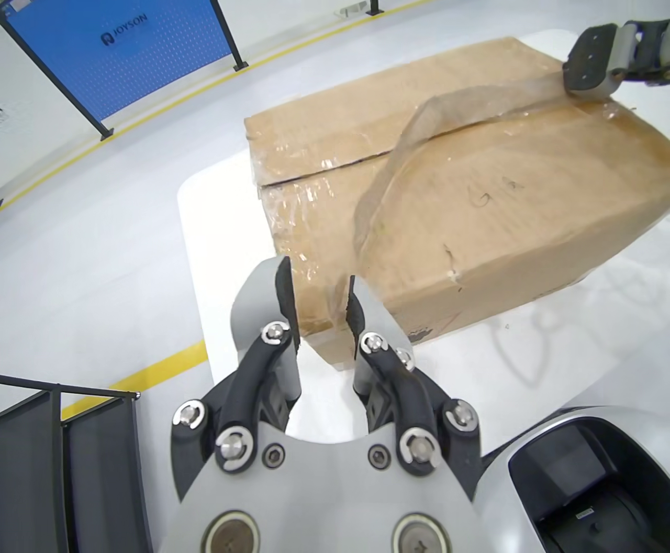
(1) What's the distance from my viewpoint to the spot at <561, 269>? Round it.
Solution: About 19 centimeters.
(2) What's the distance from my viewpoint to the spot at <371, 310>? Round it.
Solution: About 11 centimeters.
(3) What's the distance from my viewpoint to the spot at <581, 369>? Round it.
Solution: About 24 centimeters.
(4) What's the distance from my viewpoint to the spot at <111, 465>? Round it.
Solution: About 89 centimeters.
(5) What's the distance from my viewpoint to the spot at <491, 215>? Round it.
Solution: About 16 centimeters.
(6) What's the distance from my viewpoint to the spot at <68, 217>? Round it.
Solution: About 176 centimeters.
